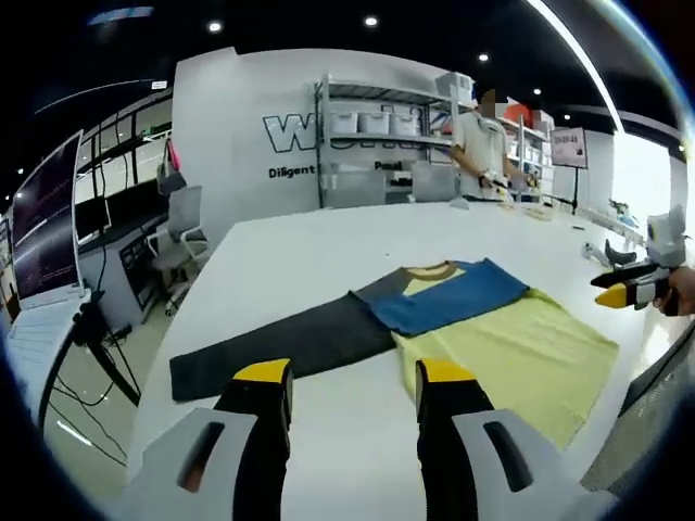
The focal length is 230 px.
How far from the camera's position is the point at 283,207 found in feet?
8.360

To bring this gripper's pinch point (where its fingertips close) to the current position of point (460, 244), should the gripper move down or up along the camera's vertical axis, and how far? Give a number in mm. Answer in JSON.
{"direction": "up", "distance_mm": 93}

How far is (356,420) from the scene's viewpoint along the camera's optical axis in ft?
0.616

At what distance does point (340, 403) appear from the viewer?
0.208 m

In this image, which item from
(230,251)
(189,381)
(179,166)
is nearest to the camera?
(189,381)

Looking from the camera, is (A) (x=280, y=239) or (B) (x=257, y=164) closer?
(A) (x=280, y=239)

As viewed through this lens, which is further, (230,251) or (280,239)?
(280,239)

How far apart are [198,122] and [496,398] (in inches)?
114.97

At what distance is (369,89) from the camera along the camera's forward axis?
1.930 metres

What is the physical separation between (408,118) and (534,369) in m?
2.454

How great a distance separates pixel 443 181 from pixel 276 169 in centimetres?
184.7

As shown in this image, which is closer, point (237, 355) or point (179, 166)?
point (237, 355)

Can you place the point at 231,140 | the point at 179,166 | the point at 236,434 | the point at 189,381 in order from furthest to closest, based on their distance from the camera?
the point at 231,140 > the point at 179,166 > the point at 189,381 > the point at 236,434

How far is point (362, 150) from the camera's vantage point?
2.590 meters

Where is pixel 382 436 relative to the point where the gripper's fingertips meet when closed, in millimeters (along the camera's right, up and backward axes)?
(30, -117, -45)

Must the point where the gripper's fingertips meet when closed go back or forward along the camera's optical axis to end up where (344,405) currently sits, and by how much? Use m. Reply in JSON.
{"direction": "forward", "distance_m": 0.081}

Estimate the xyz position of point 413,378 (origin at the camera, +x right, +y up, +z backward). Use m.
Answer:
(0.068, -0.134, -0.229)

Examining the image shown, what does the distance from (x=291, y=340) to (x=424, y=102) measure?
3116mm

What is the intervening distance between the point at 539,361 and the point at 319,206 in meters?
2.677

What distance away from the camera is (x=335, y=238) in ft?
2.252

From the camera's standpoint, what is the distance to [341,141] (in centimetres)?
247.2

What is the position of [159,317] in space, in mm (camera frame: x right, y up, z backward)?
(-1654, -493, -1396)

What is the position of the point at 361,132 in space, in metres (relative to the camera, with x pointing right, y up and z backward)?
(0.075, 1.199, -1.950)

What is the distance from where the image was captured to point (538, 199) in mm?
3126

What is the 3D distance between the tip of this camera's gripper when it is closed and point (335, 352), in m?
0.167

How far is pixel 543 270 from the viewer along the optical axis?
439 mm

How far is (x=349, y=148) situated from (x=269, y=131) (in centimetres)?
95.8
